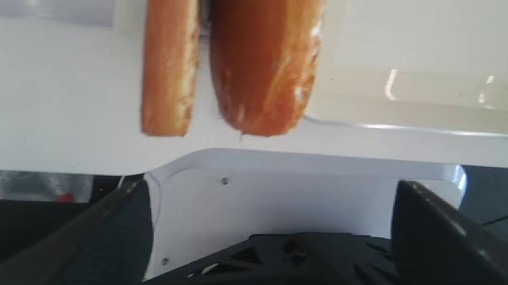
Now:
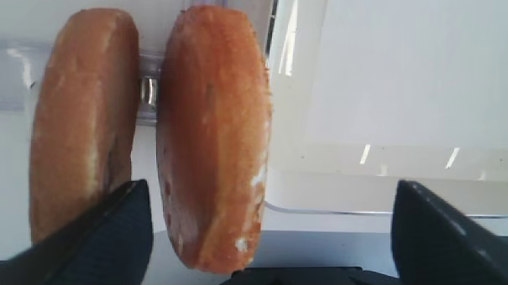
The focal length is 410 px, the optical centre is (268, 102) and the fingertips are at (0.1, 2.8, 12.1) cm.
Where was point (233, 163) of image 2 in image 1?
[299, 13]
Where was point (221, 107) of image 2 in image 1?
out of view
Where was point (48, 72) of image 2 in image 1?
out of view
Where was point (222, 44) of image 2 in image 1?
out of view
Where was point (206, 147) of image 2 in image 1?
[275, 6]
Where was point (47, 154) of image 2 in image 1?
out of view
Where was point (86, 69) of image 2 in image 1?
out of view
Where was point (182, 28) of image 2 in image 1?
out of view
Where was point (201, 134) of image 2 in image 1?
out of view
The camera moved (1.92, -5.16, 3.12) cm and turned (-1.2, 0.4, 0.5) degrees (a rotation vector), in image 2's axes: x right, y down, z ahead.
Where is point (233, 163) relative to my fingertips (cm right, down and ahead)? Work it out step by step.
Same point in image 1: (299, 13)
Lens distortion: small
Corrected for the turn = (299, 13) rotated by (1.2, -0.4, -0.5) degrees = (295, 4)
Parallax in y = 4 − 163 = -159 px
Pixels from centre = 4 − 102 = -98 px
Depth = (focal length × move down − pixels from centre × move ahead) ÷ parallax = (410 × (-5.16) − (-98) × 3.12) ÷ (-159) = (-2115.6 − (-305.76)) ÷ (-159) = -1809.84 ÷ (-159) = 11.4 cm
Right of the camera = (x − centre x) × depth ÷ focal length = (233 − 268) × 11.4 ÷ 410 = -1.0 cm
Down from the camera = (y − centre y) × depth ÷ focal length = (163 − 102) × 11.4 ÷ 410 = 1.7 cm
Offset = (right, down, depth) − fingertips = (-1.0, 1.7, 11.4) − (0.1, 2.8, 12.1) = (-1.1, -1.1, -0.7) cm
Between the fingers? maybe
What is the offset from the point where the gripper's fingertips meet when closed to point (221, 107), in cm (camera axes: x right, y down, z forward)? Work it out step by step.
Same point in image 1: out of view, so can't triangulate
Depth ≈ 11.4 cm
Right of the camera = (x − centre x) × depth ÷ focal length = (221 − 268) × 11.4 ÷ 410 = -1.3 cm
Down from the camera = (y − centre y) × depth ÷ focal length = (107 − 102) × 11.4 ÷ 410 = 0.1 cm
Offset = (right, down, depth) − fingertips = (-1.3, 0.1, 11.4) − (0.1, 2.8, 12.1) = (-1.4, -2.7, -0.7) cm
Between the fingers? no
